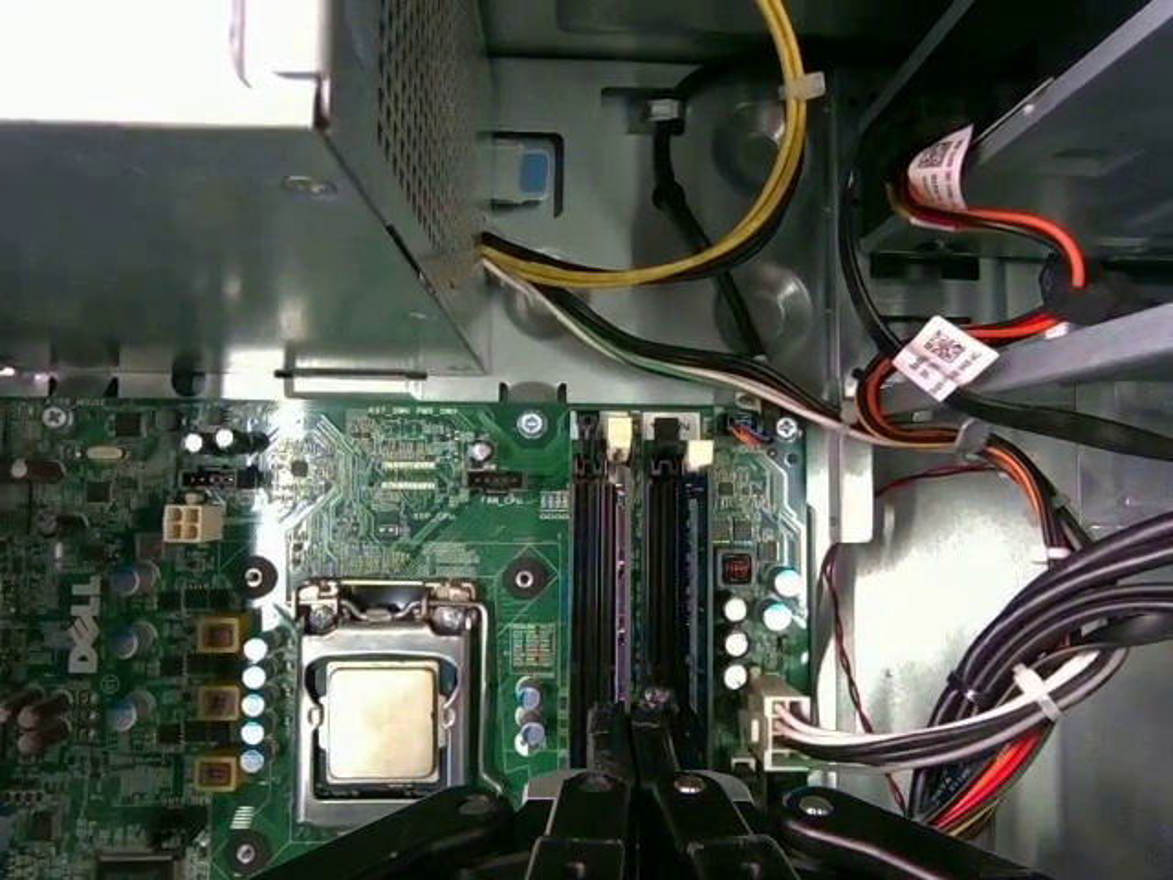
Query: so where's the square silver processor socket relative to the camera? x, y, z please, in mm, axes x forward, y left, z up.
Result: [196, 55, -74]
